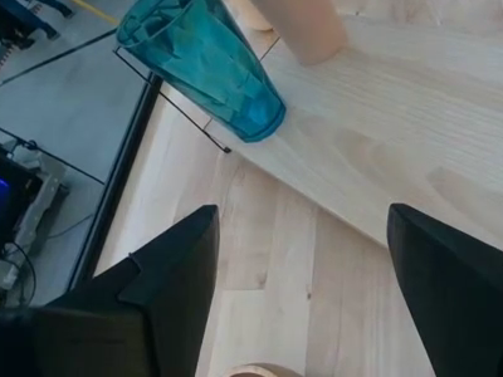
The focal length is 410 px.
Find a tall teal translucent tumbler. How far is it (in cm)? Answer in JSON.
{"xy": [180, 33], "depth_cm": 29.8}
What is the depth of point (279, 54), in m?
0.471
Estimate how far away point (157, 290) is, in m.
0.063
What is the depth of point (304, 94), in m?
0.411
